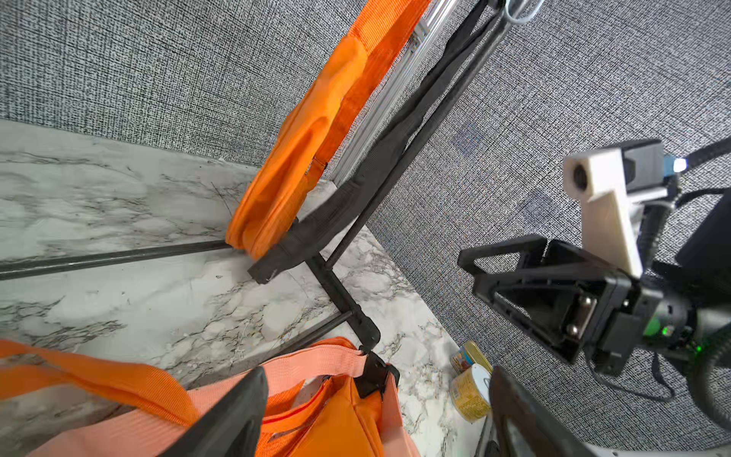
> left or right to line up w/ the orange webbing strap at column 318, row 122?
left
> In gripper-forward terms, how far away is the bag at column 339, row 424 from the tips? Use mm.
96
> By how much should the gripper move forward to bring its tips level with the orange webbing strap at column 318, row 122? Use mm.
211
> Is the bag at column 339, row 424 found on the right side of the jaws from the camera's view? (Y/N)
N
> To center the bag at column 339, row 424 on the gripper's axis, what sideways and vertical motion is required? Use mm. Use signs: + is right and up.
-37, -208
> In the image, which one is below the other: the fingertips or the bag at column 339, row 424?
the bag at column 339, row 424
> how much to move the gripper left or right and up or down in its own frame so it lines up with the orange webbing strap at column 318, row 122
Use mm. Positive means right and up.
-54, 65
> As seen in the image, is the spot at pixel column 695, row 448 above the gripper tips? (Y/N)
N
